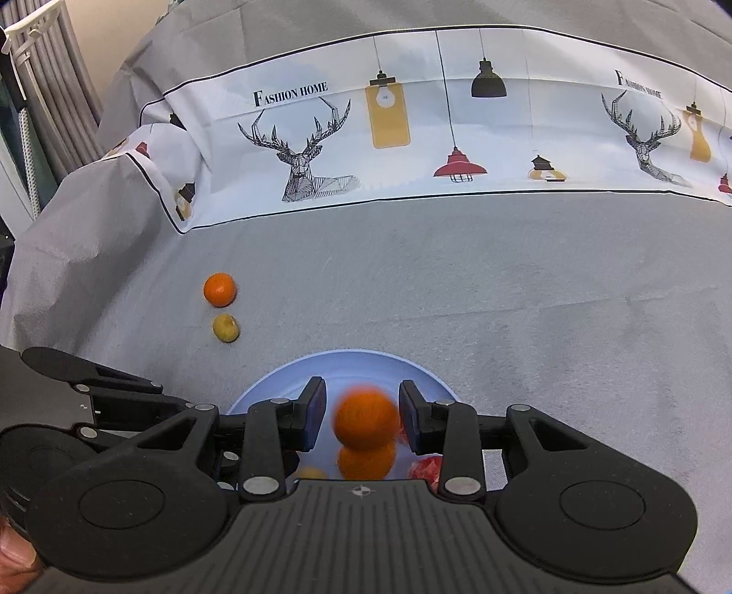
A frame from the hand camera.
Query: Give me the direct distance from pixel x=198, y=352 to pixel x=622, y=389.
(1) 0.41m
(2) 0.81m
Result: (1) 0.41m
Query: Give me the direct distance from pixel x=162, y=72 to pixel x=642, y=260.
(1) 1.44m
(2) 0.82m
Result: (2) 0.82m
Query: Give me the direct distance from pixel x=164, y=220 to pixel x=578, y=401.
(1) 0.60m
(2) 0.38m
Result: (1) 0.60m
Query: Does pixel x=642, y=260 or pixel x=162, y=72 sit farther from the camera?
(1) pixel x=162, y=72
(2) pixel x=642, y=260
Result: (1) pixel x=162, y=72
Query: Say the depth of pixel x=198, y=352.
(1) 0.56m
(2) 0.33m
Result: (2) 0.33m
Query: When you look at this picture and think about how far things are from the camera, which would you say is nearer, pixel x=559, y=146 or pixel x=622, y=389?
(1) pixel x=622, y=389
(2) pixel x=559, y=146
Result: (1) pixel x=622, y=389
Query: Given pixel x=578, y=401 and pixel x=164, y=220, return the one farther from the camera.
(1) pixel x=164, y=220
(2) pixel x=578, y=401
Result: (1) pixel x=164, y=220
